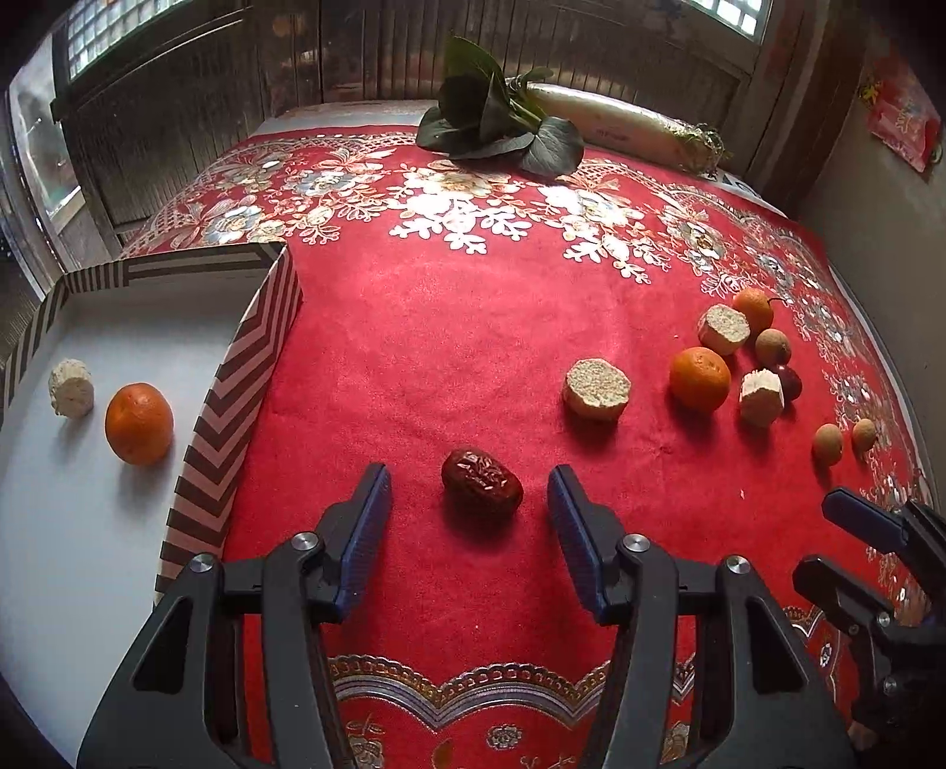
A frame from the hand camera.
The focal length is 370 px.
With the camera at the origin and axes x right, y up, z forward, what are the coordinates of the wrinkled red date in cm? (0.2, -2.9, 11.5)
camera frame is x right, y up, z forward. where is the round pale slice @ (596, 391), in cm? (5.0, -0.2, 13.8)
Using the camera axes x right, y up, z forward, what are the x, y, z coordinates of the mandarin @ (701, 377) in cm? (10.5, 0.4, 14.0)
